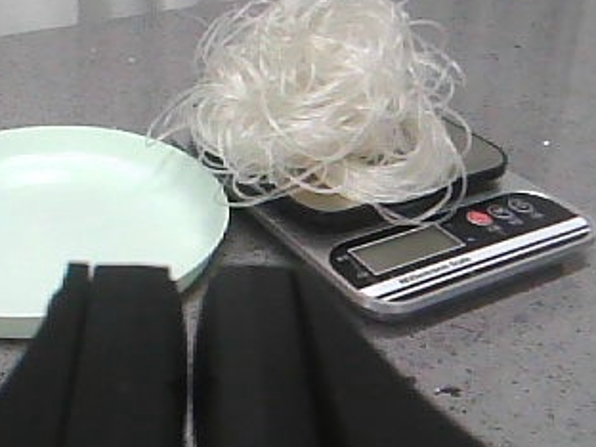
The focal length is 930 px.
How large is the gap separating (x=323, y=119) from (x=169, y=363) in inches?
14.07

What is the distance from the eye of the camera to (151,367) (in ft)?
0.31

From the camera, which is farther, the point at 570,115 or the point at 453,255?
the point at 570,115

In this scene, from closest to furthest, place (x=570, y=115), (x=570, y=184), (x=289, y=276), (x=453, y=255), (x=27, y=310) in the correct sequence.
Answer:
(x=289, y=276) < (x=27, y=310) < (x=453, y=255) < (x=570, y=184) < (x=570, y=115)

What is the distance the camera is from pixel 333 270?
0.43m

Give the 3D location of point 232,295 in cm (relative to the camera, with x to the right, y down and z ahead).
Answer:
(-0.8, 0.8, 11.0)

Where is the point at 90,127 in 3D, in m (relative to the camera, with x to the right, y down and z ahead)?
(-0.134, -0.062, 0.596)

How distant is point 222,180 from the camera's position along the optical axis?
495mm

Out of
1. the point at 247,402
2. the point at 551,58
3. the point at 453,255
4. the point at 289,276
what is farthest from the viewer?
the point at 551,58

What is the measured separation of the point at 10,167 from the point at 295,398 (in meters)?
0.46

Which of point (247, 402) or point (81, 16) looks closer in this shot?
point (247, 402)

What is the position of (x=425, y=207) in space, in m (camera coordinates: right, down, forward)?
(0.063, -0.009, 0.483)

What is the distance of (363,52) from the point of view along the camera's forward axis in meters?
0.46

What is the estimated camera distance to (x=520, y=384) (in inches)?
16.24

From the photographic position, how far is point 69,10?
0.76m

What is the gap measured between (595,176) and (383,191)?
0.18 metres

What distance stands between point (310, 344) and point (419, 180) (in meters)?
0.38

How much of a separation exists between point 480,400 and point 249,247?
14.0 cm

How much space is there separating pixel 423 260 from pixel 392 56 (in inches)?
4.08

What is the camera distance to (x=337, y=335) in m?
0.10

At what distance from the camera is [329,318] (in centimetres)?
10.4

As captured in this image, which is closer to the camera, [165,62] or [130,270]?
[130,270]

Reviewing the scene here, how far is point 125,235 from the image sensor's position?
1.563ft
